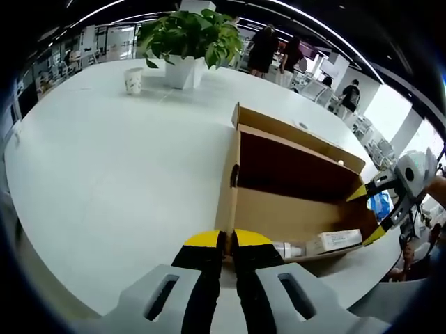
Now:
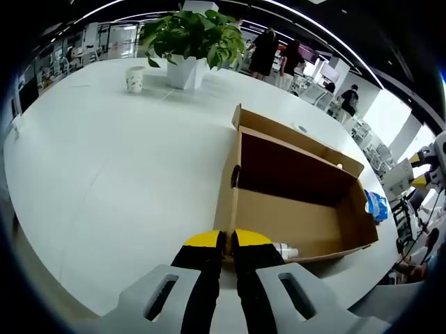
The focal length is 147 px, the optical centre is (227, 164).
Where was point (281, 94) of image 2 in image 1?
[281, 92]
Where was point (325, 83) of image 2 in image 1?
[324, 78]
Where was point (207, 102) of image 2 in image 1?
[206, 101]
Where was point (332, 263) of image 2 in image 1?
[333, 261]
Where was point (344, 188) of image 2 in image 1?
[346, 184]
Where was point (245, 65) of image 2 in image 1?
[244, 62]
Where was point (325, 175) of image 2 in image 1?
[326, 172]
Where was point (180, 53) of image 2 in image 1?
[177, 53]
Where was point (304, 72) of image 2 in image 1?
[304, 69]
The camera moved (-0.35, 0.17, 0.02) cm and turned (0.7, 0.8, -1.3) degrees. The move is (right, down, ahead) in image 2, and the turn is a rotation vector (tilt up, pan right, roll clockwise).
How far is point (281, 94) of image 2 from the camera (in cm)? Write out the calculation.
In image 1: (281, 92)
Lens distortion: too large to triangulate
Depth by eye ≈ 78.0 cm
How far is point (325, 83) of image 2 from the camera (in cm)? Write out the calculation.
In image 1: (324, 78)
Lens distortion: too large to triangulate
Depth by eye ≈ 277.6 cm
